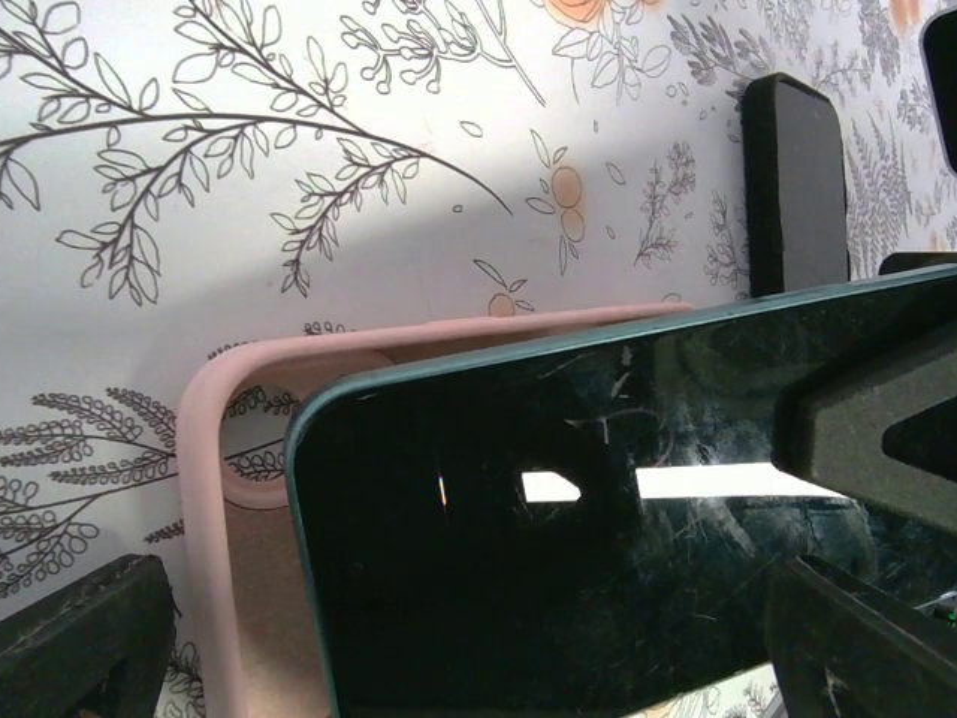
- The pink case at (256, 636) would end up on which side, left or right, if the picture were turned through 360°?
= left
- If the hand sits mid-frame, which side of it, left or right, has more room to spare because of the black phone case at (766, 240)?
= left
